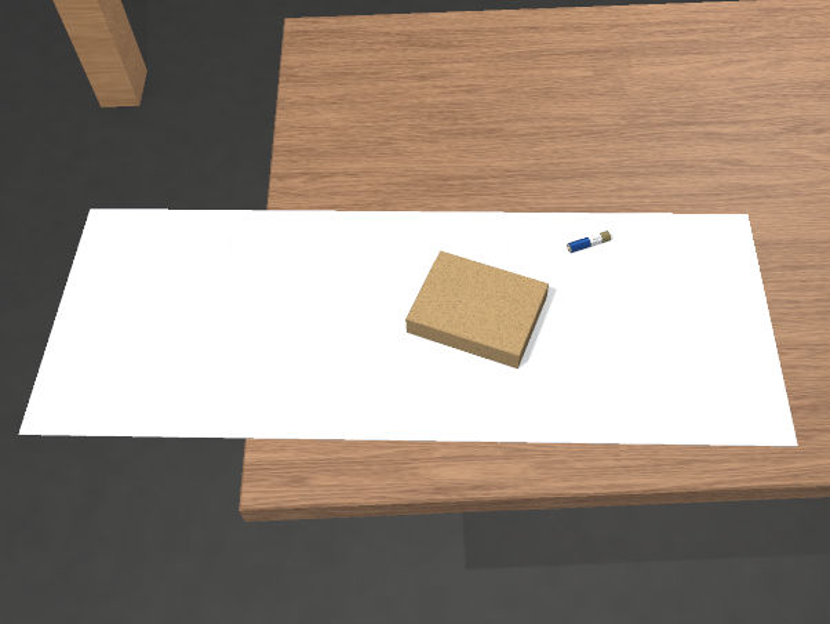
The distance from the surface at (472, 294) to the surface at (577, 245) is 0.124m.
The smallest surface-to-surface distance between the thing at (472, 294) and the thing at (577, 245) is 0.057m.
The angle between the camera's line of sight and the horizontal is 56°.
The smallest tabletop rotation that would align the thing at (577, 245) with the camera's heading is 73°.
